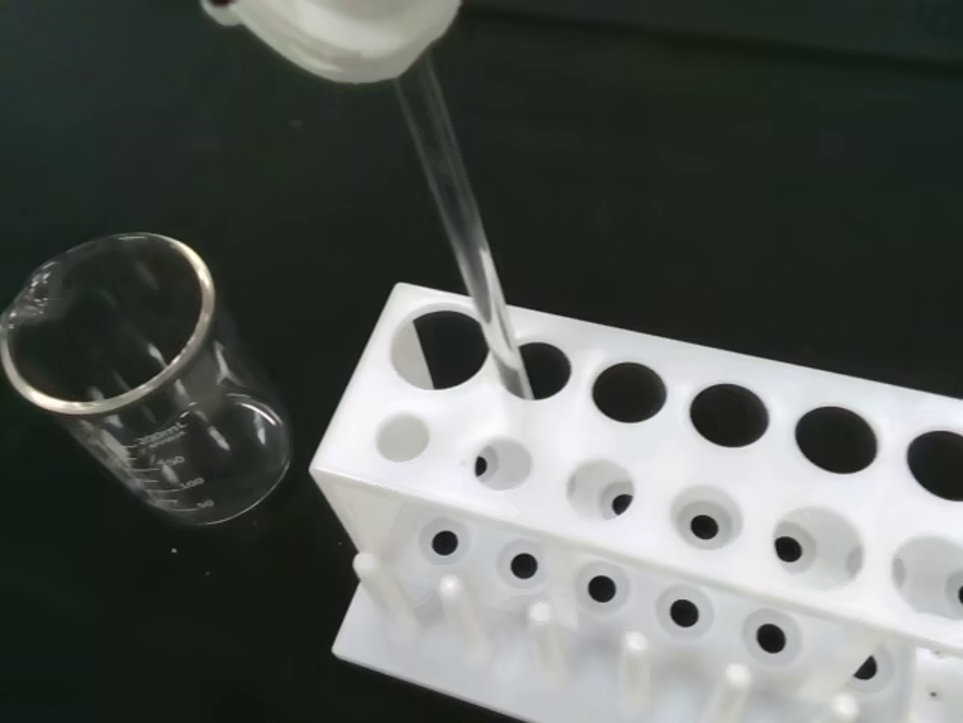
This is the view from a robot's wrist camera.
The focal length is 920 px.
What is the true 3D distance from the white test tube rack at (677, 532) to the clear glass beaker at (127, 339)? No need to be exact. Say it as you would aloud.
eight inches
